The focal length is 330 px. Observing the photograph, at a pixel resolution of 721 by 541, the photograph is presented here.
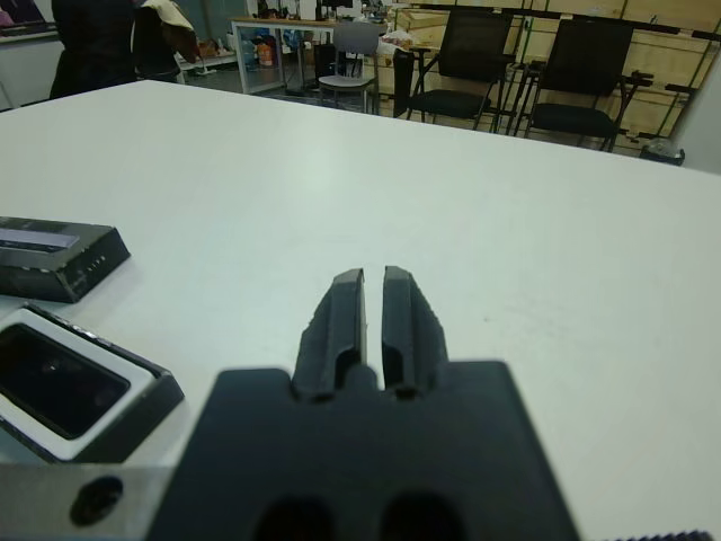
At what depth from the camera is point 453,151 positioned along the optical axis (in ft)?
1.473

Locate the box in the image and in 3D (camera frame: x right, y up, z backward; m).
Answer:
(133, 419), at (-0.101, -0.055, -0.141)

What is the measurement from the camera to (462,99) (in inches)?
86.05

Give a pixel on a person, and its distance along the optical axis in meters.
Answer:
(97,40), 1.505 meters

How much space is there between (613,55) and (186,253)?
2611 mm

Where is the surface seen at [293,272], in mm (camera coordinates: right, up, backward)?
(-57, 13, -245)

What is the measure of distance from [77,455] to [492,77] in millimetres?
2674

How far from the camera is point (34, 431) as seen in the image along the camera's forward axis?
0.418 feet

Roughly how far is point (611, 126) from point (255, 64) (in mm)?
4360

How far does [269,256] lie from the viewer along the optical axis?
0.846 feet

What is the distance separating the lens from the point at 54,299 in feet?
0.693

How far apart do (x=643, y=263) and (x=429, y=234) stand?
173 millimetres

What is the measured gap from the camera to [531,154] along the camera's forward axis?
450 millimetres

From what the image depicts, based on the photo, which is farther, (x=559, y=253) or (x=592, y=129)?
(x=592, y=129)

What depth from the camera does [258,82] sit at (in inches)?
154.33

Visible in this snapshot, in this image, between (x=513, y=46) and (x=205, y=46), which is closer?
(x=513, y=46)

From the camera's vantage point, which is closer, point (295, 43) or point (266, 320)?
point (266, 320)

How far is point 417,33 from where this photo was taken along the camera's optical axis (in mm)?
2488

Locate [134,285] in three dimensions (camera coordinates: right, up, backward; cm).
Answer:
(-16.2, 0.2, -22.7)
